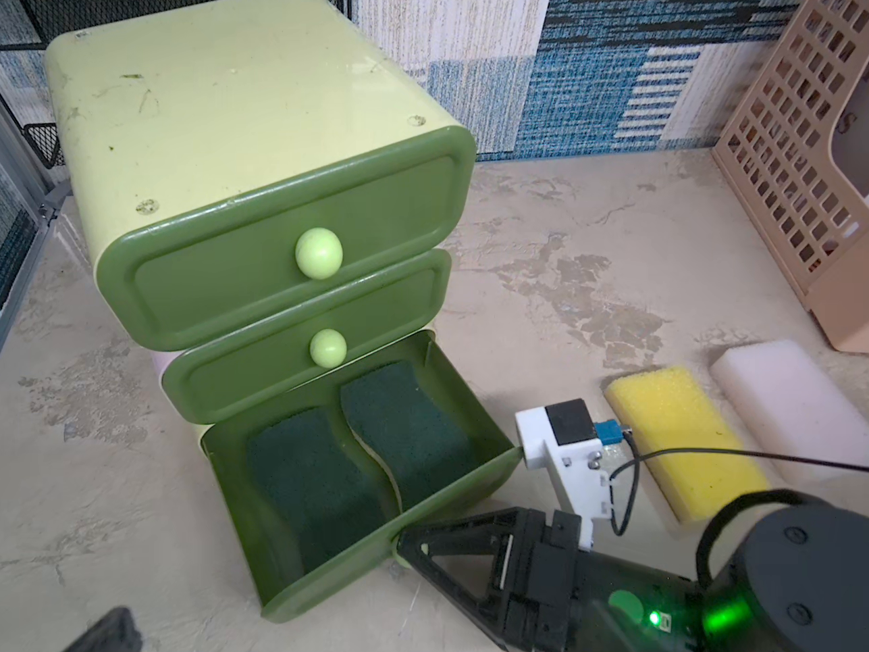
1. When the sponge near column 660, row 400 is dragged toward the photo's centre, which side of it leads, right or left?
left
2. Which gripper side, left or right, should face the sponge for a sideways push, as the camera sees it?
right
